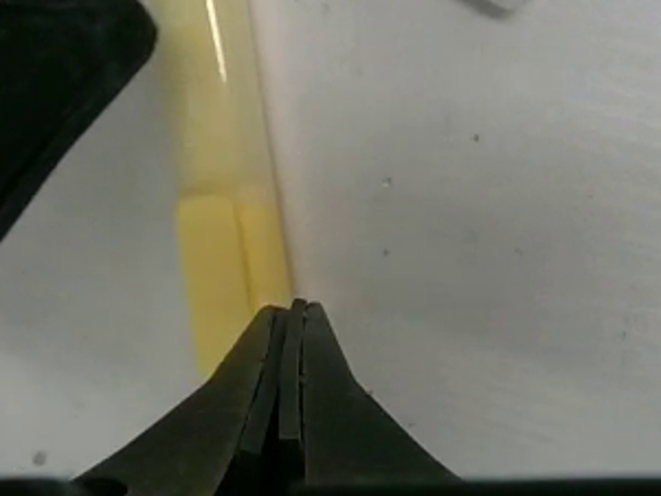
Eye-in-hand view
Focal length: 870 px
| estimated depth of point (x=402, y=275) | 185 mm |
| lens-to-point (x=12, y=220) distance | 138 mm |
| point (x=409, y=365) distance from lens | 189 mm |
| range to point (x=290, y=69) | 186 mm |
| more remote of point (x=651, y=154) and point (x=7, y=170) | Point (x=651, y=154) |
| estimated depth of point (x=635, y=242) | 166 mm |
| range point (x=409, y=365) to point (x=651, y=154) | 66 mm |
